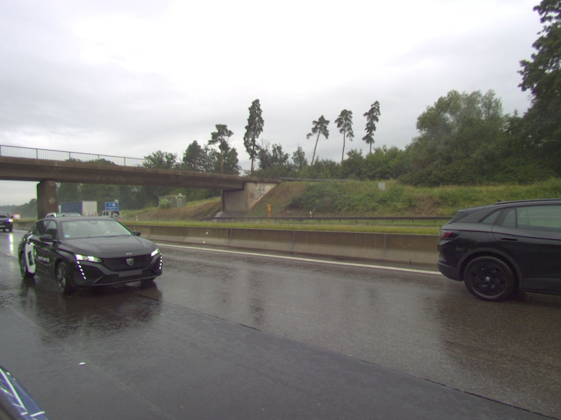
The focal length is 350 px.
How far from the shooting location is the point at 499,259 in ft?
17.8

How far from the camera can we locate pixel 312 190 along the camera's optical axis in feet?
155

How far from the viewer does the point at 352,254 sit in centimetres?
1084

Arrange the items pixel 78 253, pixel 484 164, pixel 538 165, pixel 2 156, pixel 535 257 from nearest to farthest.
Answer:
pixel 535 257 < pixel 78 253 < pixel 2 156 < pixel 538 165 < pixel 484 164

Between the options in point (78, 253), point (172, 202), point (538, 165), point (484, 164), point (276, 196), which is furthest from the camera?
point (172, 202)

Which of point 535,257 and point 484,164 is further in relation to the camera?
point 484,164

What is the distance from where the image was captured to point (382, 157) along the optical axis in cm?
7160

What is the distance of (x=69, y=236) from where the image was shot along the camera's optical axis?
367 inches

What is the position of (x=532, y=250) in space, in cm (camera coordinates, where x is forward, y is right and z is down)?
(517, 376, 59)

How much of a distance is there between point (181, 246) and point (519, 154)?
38.6 meters

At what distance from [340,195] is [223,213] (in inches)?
767

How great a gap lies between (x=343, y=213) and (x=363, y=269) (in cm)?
3145

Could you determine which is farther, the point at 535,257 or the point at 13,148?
the point at 13,148

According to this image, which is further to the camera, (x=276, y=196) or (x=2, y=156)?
(x=276, y=196)

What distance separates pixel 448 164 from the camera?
4271 cm

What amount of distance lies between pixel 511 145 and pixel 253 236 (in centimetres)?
4363

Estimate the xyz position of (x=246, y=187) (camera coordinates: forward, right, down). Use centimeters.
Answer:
(5146, -492, -313)

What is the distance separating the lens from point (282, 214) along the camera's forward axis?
4855 centimetres

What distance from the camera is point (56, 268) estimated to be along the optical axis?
6805 millimetres

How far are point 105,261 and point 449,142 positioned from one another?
46873mm

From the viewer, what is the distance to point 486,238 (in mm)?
5622

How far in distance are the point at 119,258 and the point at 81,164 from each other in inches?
1309

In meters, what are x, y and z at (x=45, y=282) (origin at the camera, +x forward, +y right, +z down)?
(7.70, -5.06, 1.53)
